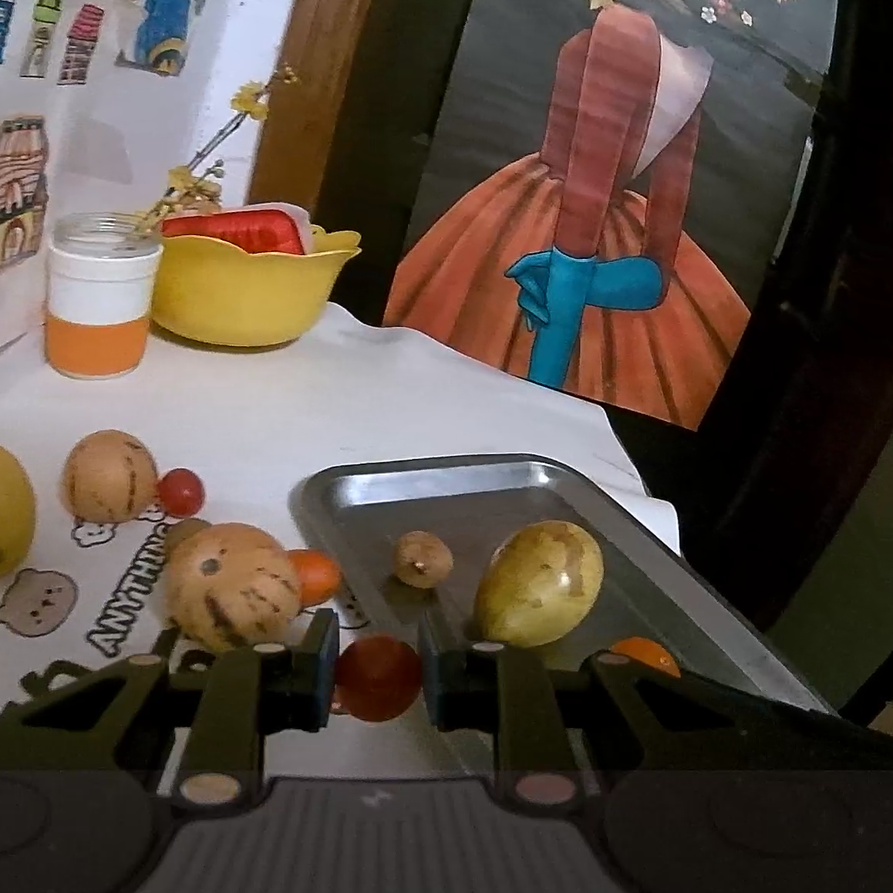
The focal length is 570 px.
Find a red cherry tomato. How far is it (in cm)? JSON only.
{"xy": [181, 494], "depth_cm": 26.4}
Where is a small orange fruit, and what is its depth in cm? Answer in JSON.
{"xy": [318, 574], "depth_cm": 23.4}
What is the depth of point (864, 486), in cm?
60.9
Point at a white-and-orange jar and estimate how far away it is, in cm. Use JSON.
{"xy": [100, 264], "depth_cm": 32.0}
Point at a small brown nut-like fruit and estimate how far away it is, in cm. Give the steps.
Location: (421, 557)
Endpoints: (395, 560), (453, 560)
Size in the image = 453 - 395 = 58 px
Physical size ≈ 2.7 cm
Depth = focal length · physical size / size in the image = 570 · 2.7 / 58 = 26.5 cm
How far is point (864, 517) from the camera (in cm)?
59.8
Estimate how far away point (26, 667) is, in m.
0.17
